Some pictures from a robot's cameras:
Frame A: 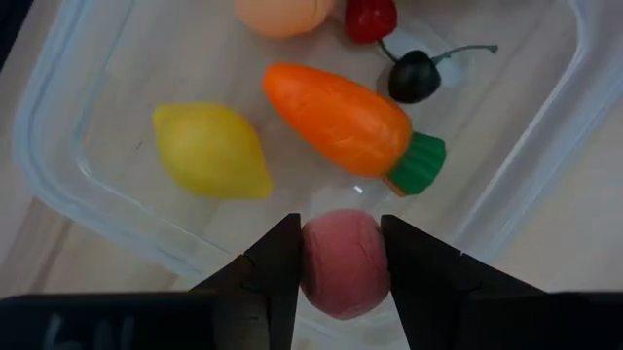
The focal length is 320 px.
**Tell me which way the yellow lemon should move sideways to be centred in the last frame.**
Right

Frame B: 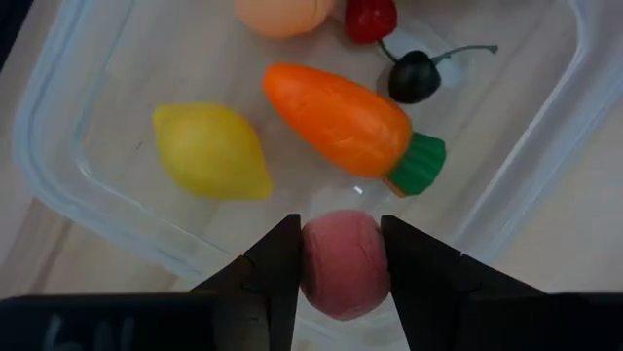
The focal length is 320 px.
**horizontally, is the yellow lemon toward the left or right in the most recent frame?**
Left

